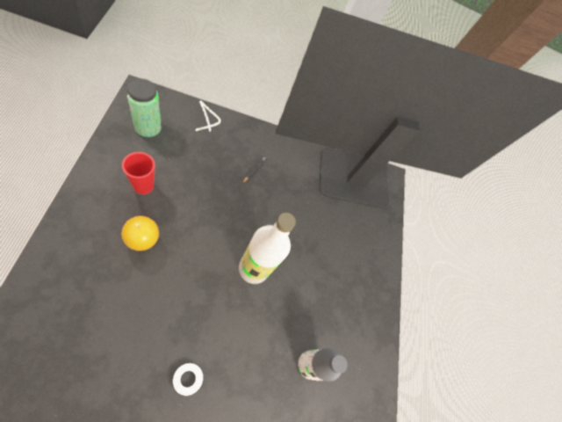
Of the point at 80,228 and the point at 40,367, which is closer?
the point at 40,367

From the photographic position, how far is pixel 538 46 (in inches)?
78.12

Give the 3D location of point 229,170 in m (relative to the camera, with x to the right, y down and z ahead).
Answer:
(-0.141, -0.112, 0.916)

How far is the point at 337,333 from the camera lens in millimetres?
805

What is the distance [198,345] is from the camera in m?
0.718

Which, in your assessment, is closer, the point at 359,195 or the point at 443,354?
the point at 359,195

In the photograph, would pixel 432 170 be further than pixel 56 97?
No

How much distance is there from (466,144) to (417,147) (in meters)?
0.114

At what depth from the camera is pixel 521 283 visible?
6.614 feet

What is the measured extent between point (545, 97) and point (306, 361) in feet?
2.387

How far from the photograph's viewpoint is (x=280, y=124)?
0.822 meters

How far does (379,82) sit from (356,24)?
0.140 metres

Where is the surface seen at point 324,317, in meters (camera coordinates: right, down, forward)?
(0.106, 0.259, 0.813)

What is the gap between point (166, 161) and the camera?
87.9 centimetres

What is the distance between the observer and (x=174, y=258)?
30.76 inches

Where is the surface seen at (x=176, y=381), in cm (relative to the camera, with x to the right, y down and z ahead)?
(-20.7, 33.8, 66.5)

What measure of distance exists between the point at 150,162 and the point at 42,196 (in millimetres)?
1089

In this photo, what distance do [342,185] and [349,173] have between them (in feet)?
0.134

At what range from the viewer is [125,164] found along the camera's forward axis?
0.749m

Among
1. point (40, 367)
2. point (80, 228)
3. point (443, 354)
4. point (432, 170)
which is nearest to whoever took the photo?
point (40, 367)

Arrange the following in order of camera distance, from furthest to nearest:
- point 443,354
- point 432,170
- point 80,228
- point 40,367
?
point 443,354
point 432,170
point 80,228
point 40,367

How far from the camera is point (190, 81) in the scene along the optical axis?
2.015m

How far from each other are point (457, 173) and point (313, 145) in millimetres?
419
